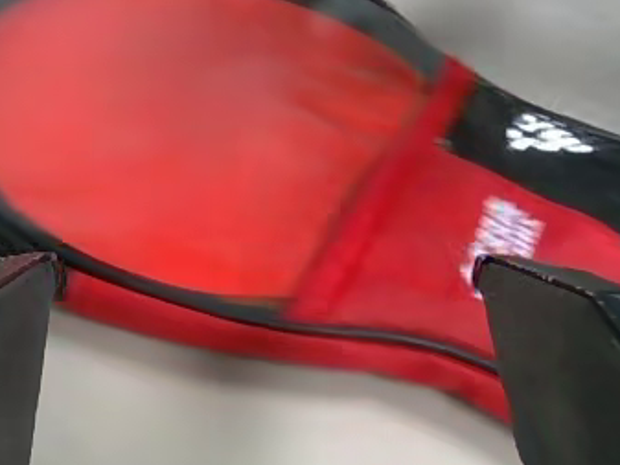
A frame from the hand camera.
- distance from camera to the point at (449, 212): 0.214 meters
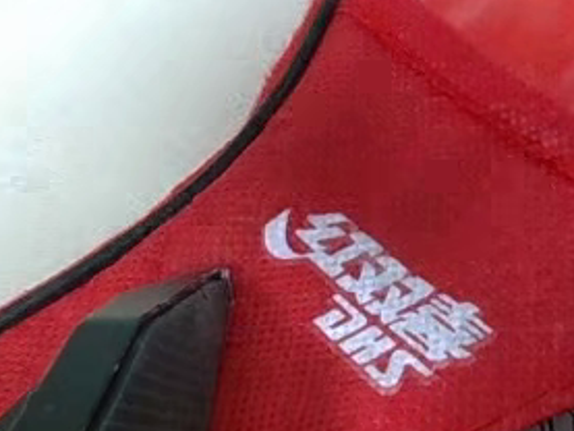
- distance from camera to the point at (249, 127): 0.134 meters
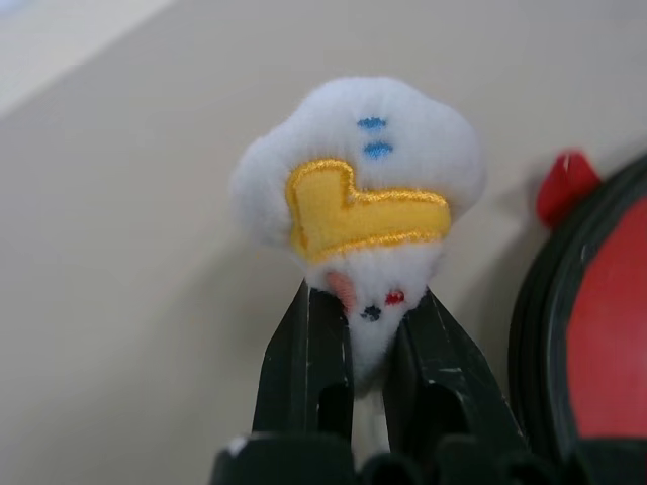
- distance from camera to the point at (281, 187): 0.076 meters
